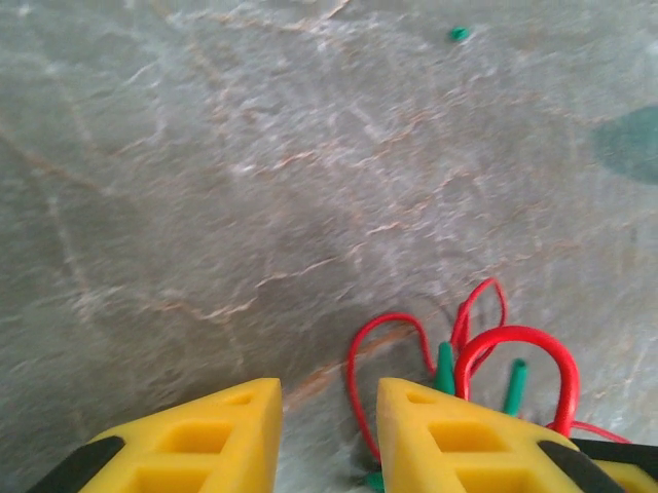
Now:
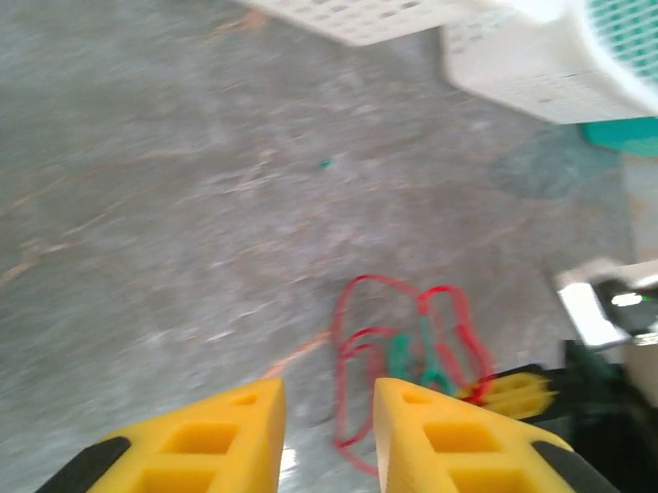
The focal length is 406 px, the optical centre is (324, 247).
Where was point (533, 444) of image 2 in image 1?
on the gripper
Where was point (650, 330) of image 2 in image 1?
out of view
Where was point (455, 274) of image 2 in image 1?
[583, 261]
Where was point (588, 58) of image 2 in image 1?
out of view
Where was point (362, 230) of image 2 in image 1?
[487, 166]
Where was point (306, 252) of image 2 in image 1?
[402, 182]
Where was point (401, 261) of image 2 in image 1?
[526, 228]
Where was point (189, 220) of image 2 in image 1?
[200, 63]
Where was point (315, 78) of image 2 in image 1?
out of view
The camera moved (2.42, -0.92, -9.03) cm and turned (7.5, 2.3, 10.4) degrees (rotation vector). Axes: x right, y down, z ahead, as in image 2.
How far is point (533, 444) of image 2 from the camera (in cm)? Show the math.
In image 1: it moves with the camera, so can't triangulate
Depth ≈ 6.2 cm
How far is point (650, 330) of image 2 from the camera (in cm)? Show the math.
In image 1: out of view, so can't triangulate
Depth ≈ 16.5 cm
